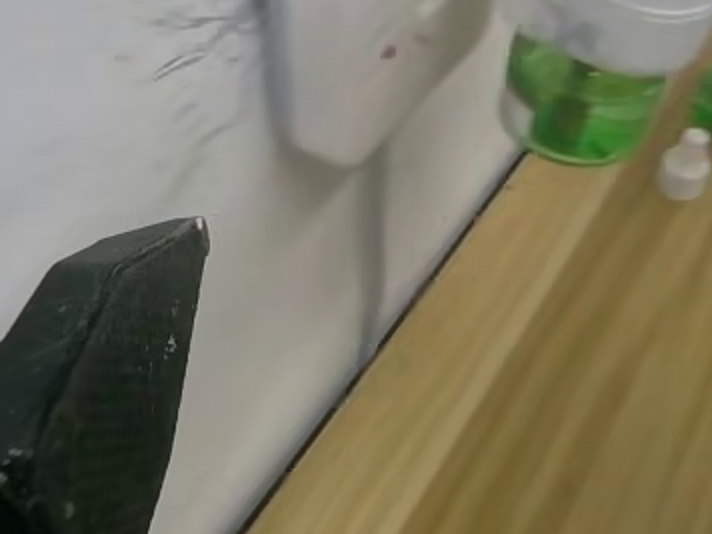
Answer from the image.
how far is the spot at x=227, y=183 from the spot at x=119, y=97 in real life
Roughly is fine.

Roughly 5 centimetres.

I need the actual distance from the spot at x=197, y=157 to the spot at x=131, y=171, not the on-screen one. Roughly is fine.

Roughly 2 centimetres.

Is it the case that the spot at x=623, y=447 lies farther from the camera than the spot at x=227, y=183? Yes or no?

Yes.

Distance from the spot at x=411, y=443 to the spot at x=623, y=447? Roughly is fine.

Roughly 10 centimetres.

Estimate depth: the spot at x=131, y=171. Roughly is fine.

Roughly 18 centimetres.

